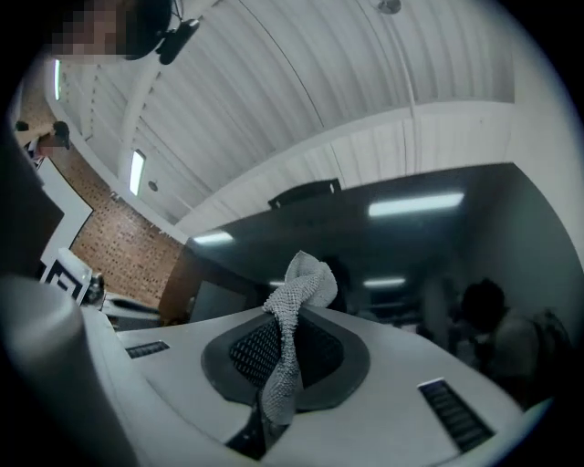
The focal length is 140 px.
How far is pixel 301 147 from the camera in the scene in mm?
1489

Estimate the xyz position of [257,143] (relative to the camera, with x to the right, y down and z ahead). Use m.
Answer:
(-0.422, -1.085, 1.507)

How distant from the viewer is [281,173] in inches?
73.26

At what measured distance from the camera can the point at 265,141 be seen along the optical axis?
1486 millimetres

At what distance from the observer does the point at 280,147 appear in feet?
5.026

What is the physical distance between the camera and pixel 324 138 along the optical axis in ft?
4.467

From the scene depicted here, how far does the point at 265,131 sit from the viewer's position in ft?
4.535

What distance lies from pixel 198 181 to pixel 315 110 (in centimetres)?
206.8

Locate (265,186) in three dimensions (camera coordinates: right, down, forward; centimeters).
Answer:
(-41.8, -69.7, 207.0)

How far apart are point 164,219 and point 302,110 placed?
404.0 centimetres

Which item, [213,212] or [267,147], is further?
[213,212]

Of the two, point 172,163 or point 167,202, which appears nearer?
point 172,163

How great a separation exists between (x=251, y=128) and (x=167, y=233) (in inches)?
126.74

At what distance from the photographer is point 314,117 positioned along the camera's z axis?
1.201 meters

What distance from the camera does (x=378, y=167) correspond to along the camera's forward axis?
153.3cm

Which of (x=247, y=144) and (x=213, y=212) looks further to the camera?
(x=213, y=212)

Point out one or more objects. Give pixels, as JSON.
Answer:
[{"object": "cloth", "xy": [295, 300]}]

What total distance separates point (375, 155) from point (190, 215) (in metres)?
3.608
